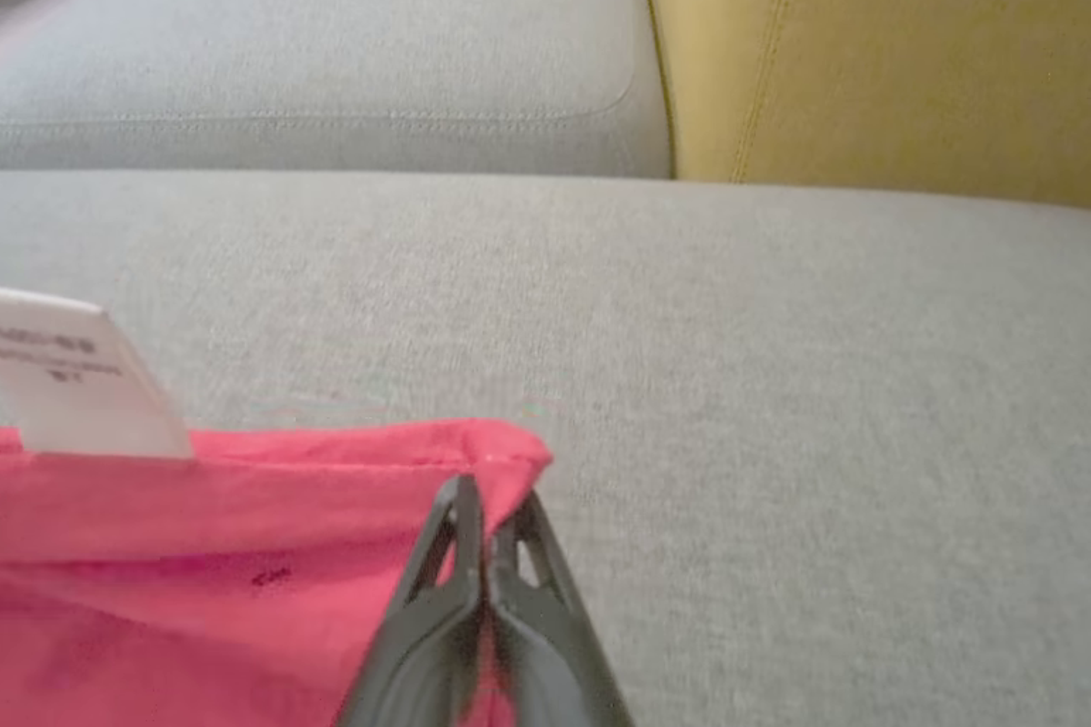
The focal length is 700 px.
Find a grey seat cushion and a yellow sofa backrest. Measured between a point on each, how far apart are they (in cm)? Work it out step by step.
Grey seat cushion: pixel (385, 20), depth ≈ 52.4 cm
Yellow sofa backrest: pixel (982, 34), depth ≈ 34.8 cm
Gap across the image ≈ 34.7 cm
Depth gap = 52.4 − 34.8 = 17.6 cm
Straight-line distance = √(gap across the image² + depth gap²) = √(34.7² + 17.6²) = 38.9 cm
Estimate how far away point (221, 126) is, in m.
0.492
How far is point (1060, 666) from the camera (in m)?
0.161
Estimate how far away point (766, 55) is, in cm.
39.3
